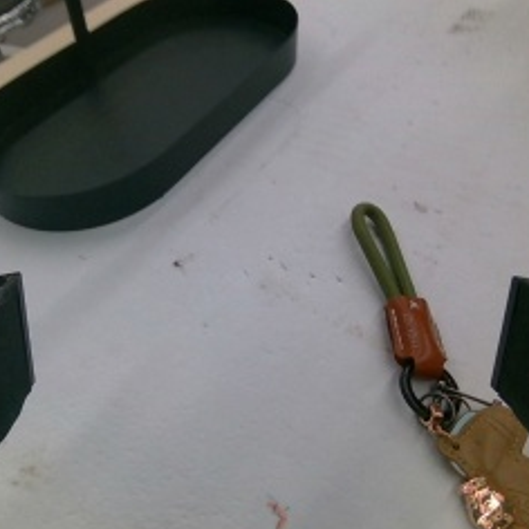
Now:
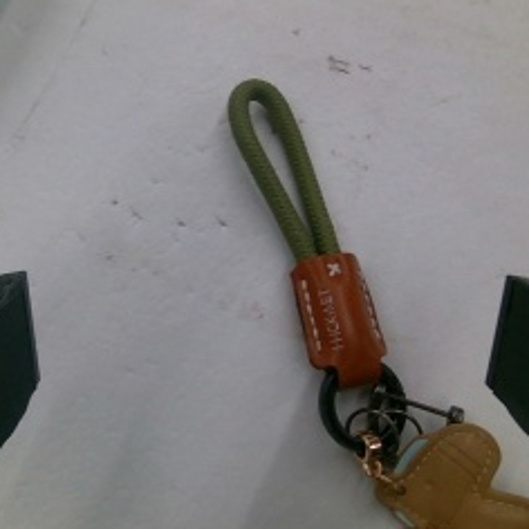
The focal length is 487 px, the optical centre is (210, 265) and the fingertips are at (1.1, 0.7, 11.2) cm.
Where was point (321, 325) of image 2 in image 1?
[404, 334]
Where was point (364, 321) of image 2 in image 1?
[432, 339]
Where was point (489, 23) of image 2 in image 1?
[520, 199]
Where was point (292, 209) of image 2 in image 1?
[387, 270]
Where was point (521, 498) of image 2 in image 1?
out of view
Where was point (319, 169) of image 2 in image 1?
[405, 256]
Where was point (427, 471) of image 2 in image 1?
[475, 434]
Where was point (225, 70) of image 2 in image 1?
[347, 201]
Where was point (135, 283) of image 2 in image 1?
[278, 303]
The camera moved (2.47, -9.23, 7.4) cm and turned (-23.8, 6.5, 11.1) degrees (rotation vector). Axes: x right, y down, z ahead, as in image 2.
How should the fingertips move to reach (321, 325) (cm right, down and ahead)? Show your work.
In image 1: (404, 334)
Lens distortion: small
Corrected for the turn = (404, 334) rotated by (23.8, -6.5, -11.1) degrees = (339, 96)
Shift in y = 96 - 325 = -229 px
Pixels from centre = 96 - 265 = -169 px
Depth = (focal length · move down - pixels from centre · move ahead) / shift = (487 · (-9.23) - (-169) · 7.4) / (-229) = (-4495.01 - (-1250.6)) / (-229) = -3244.41 / (-229) = 14.2 cm
Right of the camera = (x - centre x) · depth / focal length = (321 - 210) · 14.2 / 487 = 3.2 cm
Down from the camera = (y - centre y) · depth / focal length = (325 - 265) · 14.2 / 487 = 1.7 cm
From the fingertips = (right, down, depth) - fingertips = (3.2, 1.7, 14.2) - (1.1, 0.7, 11.2) = (2.1, 1.0, 3.0) cm
Is that point where the fingertips would close? no
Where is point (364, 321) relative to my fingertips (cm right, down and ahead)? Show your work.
In image 1: (432, 339)
Lens distortion: small
Corrected for the turn = (432, 339) rotated by (23.8, -6.5, -11.1) degrees = (366, 96)
Shift in y = 96 - 321 = -225 px
Pixels from centre = 96 - 265 = -169 px
Depth = (focal length · move down - pixels from centre · move ahead) / shift = (487 · (-9.23) - (-169) · 7.4) / (-225) = (-4495.01 - (-1250.6)) / (-225) = -3244.41 / (-225) = 14.4 cm
Right of the camera = (x - centre x) · depth / focal length = (364 - 210) · 14.4 / 487 = 4.6 cm
Down from the camera = (y - centre y) · depth / focal length = (321 - 265) · 14.4 / 487 = 1.7 cm
From the fingertips = (right, down, depth) - fingertips = (4.6, 1.7, 14.4) - (1.1, 0.7, 11.2) = (3.5, 1.0, 3.2) cm
Is that point where the fingertips would close? no
